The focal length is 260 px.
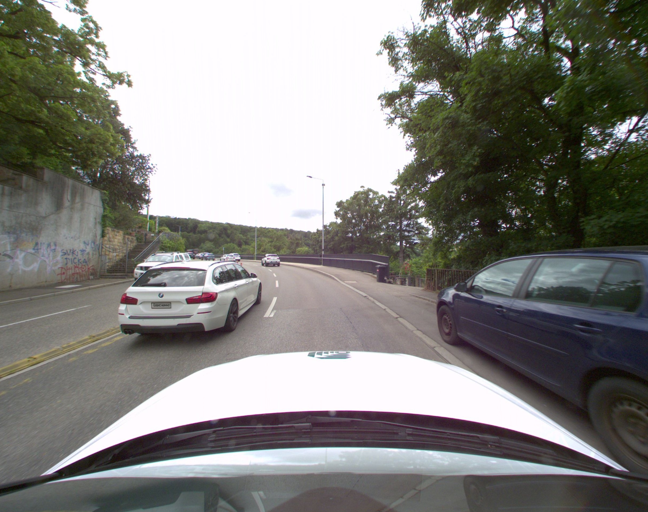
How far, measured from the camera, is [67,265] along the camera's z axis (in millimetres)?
13421

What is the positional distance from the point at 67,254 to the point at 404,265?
22766mm

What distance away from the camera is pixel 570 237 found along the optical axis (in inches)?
210

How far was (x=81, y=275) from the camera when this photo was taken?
1433cm

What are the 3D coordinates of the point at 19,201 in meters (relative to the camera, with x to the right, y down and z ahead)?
(-12.84, -2.28, 11.03)

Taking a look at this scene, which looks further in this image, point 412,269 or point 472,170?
point 412,269

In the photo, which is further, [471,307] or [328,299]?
[328,299]

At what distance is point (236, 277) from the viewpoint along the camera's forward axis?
620cm

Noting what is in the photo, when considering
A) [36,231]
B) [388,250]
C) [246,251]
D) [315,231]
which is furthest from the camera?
[246,251]

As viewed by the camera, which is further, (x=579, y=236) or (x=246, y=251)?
(x=246, y=251)

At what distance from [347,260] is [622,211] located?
18.6 metres

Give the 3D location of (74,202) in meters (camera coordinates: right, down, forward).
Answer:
(-13.11, -2.79, 13.75)

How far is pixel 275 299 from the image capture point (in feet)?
29.9

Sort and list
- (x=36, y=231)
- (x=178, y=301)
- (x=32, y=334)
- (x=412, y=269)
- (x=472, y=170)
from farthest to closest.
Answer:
(x=412, y=269) > (x=36, y=231) > (x=32, y=334) > (x=472, y=170) > (x=178, y=301)

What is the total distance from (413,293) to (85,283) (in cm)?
1630

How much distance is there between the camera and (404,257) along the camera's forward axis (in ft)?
96.2

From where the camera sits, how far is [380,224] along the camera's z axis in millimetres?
28520

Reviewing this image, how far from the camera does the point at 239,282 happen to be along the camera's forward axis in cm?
613

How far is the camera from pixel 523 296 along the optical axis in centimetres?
263

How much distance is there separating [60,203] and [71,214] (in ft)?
2.45

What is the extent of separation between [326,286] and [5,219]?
13.4 m

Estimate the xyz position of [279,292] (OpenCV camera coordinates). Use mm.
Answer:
(-1836, 1473, 10750)

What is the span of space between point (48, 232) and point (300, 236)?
38204mm
